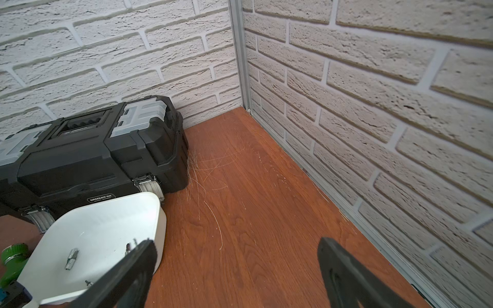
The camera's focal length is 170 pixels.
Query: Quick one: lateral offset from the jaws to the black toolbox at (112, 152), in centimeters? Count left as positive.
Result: 25.1
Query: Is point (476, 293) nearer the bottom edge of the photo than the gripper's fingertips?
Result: yes
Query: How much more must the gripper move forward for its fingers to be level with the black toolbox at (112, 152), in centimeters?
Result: 23.9
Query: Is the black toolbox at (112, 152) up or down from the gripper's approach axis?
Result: down
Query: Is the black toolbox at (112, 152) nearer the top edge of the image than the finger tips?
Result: yes
